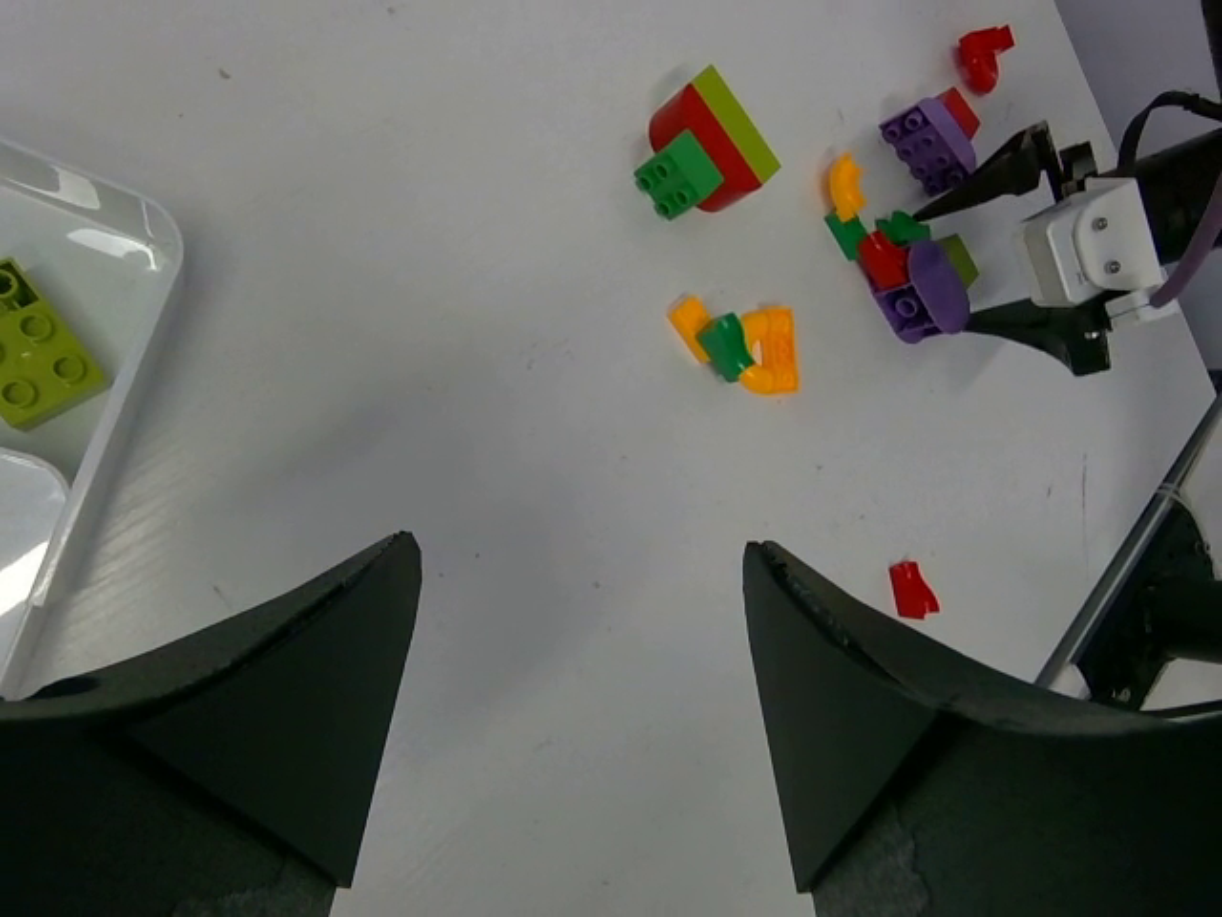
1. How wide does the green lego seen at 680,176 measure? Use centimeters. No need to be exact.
Roughly 3 centimeters
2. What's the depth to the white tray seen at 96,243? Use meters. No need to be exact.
Roughly 0.27 meters
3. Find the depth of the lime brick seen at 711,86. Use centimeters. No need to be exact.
Roughly 37 centimeters
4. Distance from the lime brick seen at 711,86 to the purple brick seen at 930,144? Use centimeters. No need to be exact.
Roughly 18 centimeters
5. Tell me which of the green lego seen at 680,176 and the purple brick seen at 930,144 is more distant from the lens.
The purple brick
